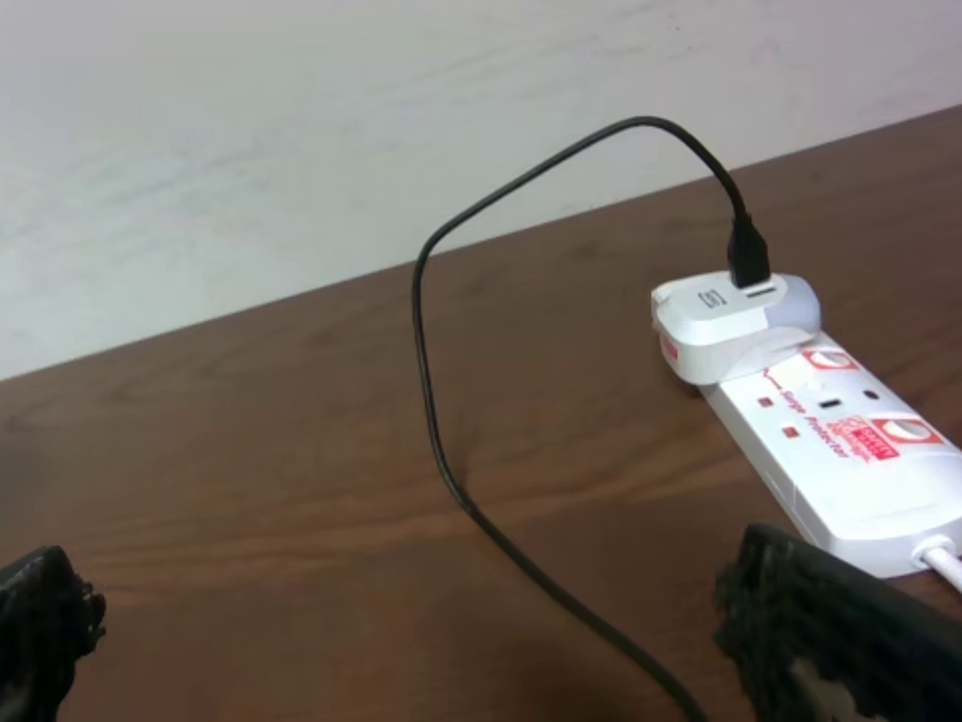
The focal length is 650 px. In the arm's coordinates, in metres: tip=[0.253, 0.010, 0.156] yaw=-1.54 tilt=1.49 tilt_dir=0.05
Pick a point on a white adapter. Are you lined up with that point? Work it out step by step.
White adapter: pixel (724, 311)
Where the gripper would land if lowered straight down: below the image
Offset right in the image ≈ 0.134 m
Offset up in the image ≈ 0.212 m
Image right, in the arm's axes = (cos(yaw), sin(yaw)) = (cos(-1.54), sin(-1.54)) = (0.031, -1.000)
Image up, in the arm's axes = (-sin(yaw), cos(yaw)) = (1.000, 0.031)
Move = offset right × image right + offset up × image up = 0.134 × (0.031, -1.000) + 0.212 × (1.000, 0.031) = (0.216, -0.127) m
Target = tip + move = (0.253, 0.010) + (0.216, -0.127) = (0.469, -0.117) m
Distance to move = √(0.216² + (-0.127)²) = 0.251 m
Lined up (within 0.02 m)? 0.251 ≥ 0.02, so no
